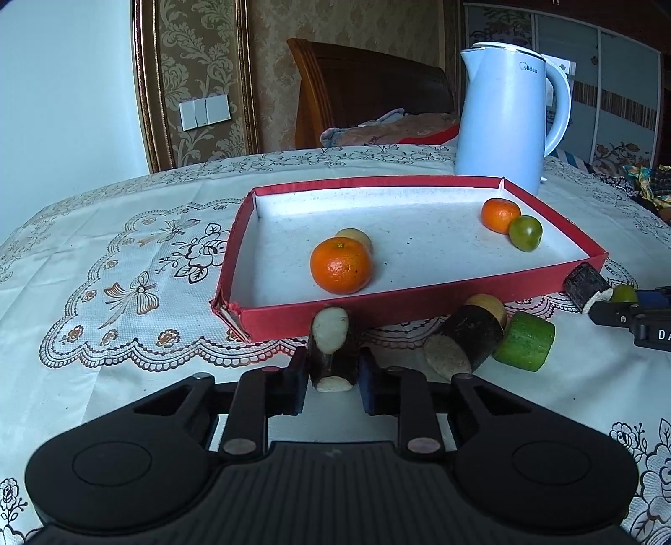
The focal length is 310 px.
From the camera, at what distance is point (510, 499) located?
0.128 ft

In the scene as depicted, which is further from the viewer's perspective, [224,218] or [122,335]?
[224,218]

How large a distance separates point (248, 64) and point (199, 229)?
86.4 centimetres

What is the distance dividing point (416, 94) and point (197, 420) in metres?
2.12

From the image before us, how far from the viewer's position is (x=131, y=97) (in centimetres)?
62.1

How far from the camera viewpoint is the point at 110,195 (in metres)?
0.48

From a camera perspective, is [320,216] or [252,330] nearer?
[252,330]

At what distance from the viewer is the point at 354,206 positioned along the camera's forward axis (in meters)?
0.34

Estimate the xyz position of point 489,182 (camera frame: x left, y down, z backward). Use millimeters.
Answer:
(-199, -121, -349)

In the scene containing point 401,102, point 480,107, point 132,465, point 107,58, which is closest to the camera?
point 132,465

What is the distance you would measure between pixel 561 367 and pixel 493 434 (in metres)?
0.15

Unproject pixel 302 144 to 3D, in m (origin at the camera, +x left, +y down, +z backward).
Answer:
(0.119, -0.544, -1.195)

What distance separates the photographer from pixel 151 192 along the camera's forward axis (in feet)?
1.48

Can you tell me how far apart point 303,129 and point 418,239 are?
1.05 metres

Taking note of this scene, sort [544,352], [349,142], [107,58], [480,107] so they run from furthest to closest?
[349,142] > [107,58] > [480,107] > [544,352]

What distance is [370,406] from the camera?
0.325 feet

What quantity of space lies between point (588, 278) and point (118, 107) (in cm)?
101.5

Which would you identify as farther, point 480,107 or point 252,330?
point 480,107

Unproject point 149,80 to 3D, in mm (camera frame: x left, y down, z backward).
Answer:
(498, -541, -622)

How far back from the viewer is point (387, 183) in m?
0.34

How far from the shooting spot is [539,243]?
255mm

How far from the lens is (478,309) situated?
0.16 metres

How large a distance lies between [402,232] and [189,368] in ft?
0.73
